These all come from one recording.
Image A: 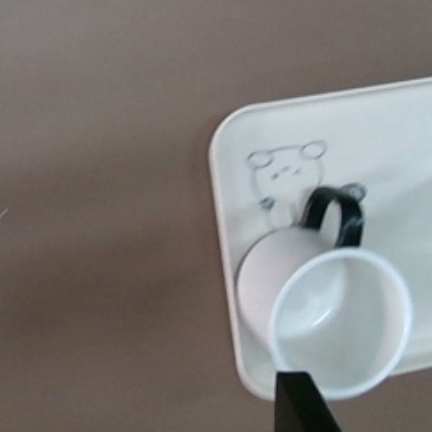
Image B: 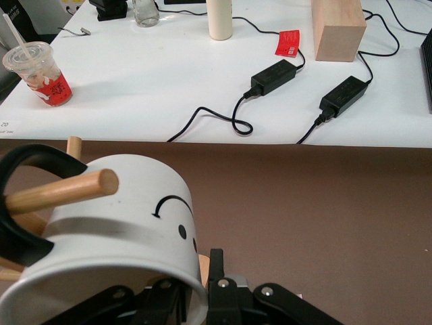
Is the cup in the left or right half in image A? Right.
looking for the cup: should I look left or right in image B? Left.
